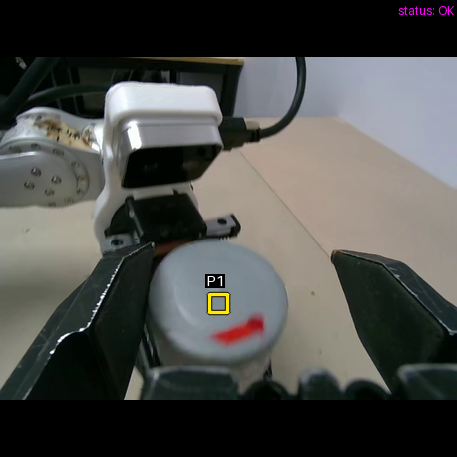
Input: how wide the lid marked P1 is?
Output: roughly 46 mm
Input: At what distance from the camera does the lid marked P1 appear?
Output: roughly 88 mm
